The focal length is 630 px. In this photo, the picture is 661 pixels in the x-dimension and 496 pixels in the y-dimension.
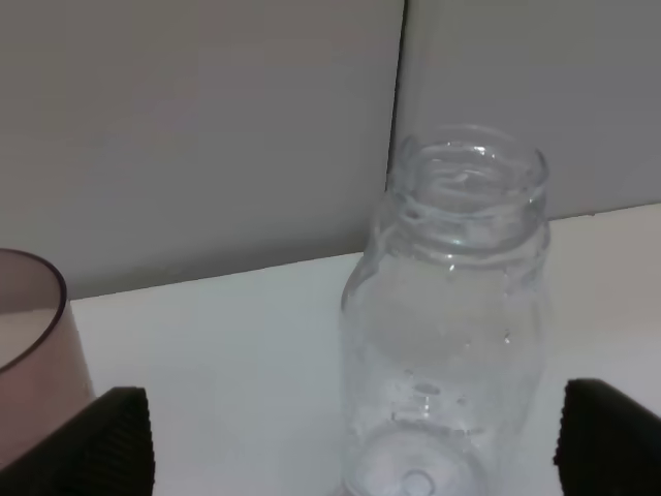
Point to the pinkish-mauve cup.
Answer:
(26, 352)

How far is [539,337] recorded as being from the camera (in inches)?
13.73

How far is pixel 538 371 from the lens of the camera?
0.327 meters

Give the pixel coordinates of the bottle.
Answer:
[449,311]
